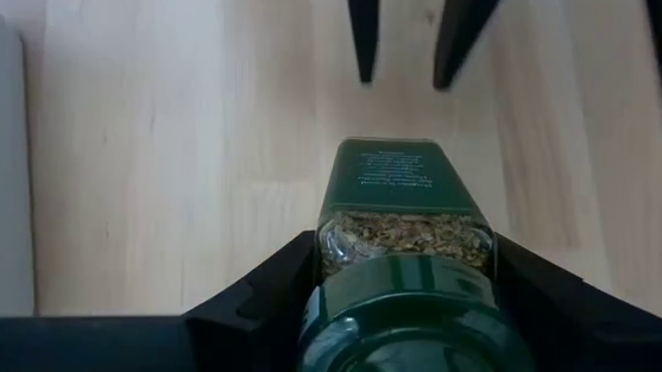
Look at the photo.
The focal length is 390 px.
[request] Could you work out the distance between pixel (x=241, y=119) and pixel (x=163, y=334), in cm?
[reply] Roughly 17.3 cm in a straight line.
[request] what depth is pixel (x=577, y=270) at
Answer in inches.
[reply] Roughly 7.2 in.
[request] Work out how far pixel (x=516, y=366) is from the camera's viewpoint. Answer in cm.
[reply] It's 6.4 cm away.
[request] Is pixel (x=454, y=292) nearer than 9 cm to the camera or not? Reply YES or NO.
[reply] YES.
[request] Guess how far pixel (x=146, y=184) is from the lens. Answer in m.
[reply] Depth: 0.195 m.
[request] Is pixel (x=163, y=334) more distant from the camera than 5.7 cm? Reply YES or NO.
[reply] NO.
